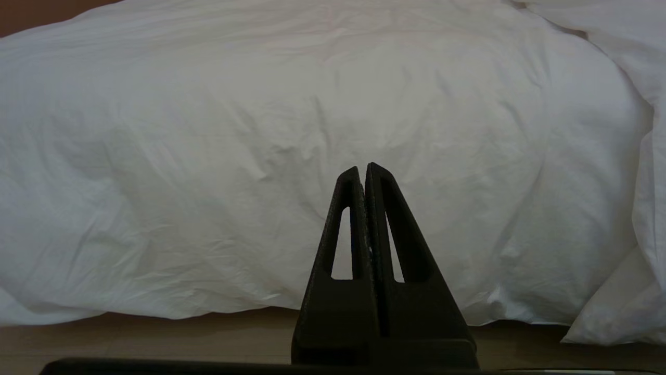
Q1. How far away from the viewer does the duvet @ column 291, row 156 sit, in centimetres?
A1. 48.6 cm

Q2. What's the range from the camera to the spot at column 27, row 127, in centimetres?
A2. 50.0 cm

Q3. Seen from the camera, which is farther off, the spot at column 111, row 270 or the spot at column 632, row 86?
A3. The spot at column 111, row 270

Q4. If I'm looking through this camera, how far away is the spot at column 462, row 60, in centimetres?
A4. 51.0 cm

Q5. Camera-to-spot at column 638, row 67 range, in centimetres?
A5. 45.8 cm

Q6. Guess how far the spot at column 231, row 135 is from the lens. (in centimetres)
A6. 48.5 cm

